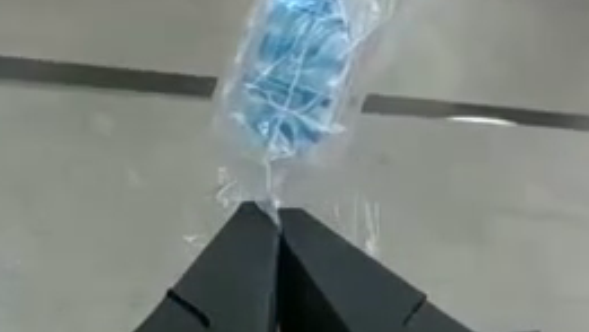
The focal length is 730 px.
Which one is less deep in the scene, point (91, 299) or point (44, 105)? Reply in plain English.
Between point (91, 299) and point (44, 105), the one that comes first in depth is point (91, 299).
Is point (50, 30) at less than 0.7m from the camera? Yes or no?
no
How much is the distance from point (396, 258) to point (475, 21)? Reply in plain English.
distance from point (396, 258) to point (475, 21) is roughly 1.22m
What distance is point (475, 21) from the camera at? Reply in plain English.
The distance from the camera to point (475, 21) comes out to 2.48m.
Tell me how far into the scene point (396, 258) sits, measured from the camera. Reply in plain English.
The distance from the camera to point (396, 258) comes out to 1.54m.
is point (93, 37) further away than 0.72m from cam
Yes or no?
yes
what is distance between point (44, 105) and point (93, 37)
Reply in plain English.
Point (44, 105) and point (93, 37) sit about 0.27m from each other.
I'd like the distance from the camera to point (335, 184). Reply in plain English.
From the viewpoint of this photo, point (335, 184) is 1.62m away.
